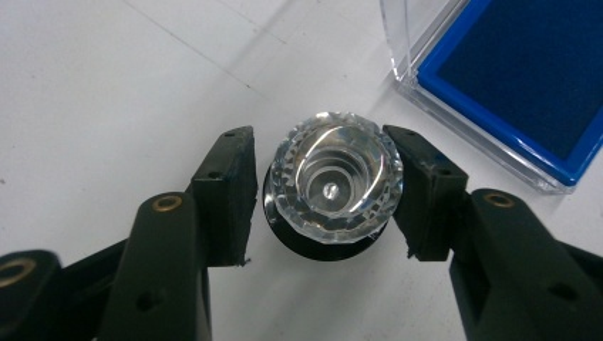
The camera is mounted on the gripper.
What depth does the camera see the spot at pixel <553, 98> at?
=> 13.7 cm
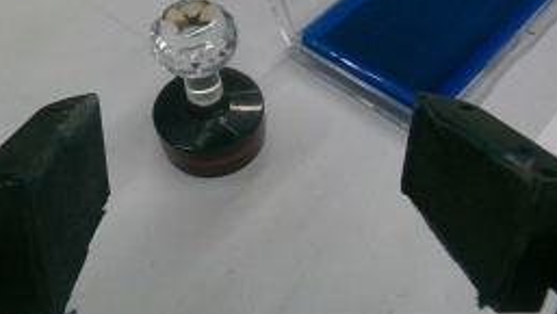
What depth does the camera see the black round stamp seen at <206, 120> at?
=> 21.2 cm
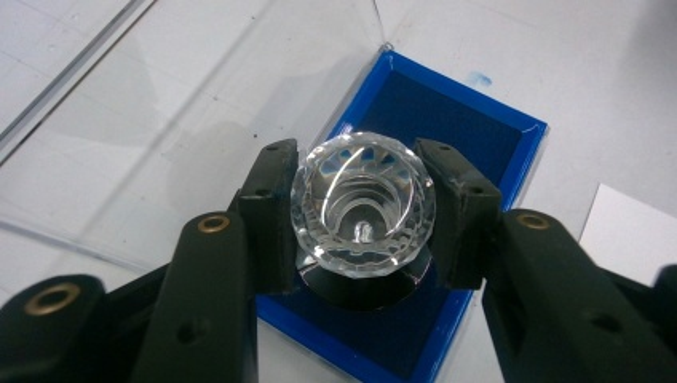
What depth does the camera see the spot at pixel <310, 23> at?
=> 19.0 cm
